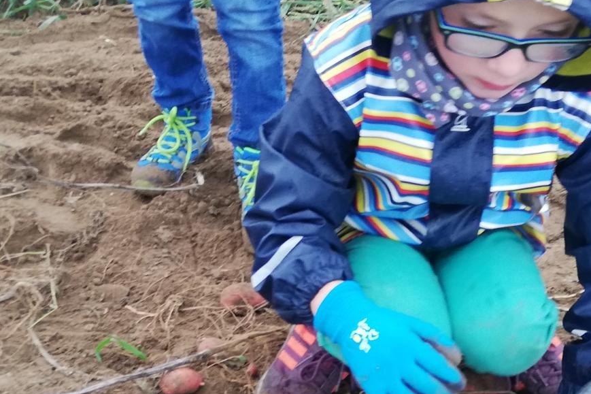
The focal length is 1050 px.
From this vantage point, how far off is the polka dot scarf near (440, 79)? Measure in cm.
81.6
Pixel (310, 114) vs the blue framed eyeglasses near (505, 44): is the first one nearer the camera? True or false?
False.
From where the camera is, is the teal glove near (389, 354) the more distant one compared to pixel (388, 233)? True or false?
False.
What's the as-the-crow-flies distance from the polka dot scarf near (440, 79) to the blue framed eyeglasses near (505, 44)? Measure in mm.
75
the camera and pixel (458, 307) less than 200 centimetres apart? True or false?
True.
